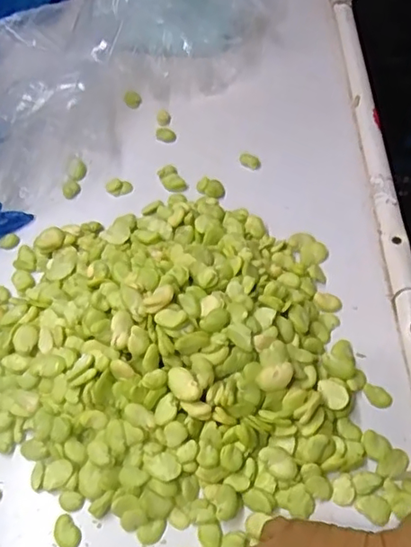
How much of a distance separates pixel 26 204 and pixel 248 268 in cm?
26.1

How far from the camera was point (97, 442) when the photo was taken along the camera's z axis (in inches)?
18.15

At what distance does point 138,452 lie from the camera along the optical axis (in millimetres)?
468

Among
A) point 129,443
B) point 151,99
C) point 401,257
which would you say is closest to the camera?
point 129,443

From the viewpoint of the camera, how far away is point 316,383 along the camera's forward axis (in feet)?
1.60

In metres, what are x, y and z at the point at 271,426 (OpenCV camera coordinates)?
(0.054, 0.125, 0.463)

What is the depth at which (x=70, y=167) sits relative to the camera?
657 millimetres

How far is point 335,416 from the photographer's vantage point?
483 millimetres

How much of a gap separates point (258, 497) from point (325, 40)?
0.60 meters

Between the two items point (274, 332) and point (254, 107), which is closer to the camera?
point (274, 332)

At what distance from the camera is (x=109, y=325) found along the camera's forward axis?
0.48 m

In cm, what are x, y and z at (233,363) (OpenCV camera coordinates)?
(2.3, 7.6, 47.9)

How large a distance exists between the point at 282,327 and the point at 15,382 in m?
0.24

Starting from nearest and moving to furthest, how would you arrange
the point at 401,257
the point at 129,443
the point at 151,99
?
the point at 129,443 → the point at 401,257 → the point at 151,99

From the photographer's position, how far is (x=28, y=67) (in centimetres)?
61.4

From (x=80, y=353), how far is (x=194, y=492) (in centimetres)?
15.3

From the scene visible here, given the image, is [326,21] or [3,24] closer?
[3,24]

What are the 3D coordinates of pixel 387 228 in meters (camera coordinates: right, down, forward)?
(0.187, -0.046, 0.596)

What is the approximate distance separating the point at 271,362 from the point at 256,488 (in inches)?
4.04

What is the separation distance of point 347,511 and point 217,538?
4.24 inches

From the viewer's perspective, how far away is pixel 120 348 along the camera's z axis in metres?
0.47

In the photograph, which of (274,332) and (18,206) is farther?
(18,206)

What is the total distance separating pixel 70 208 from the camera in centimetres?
64.7
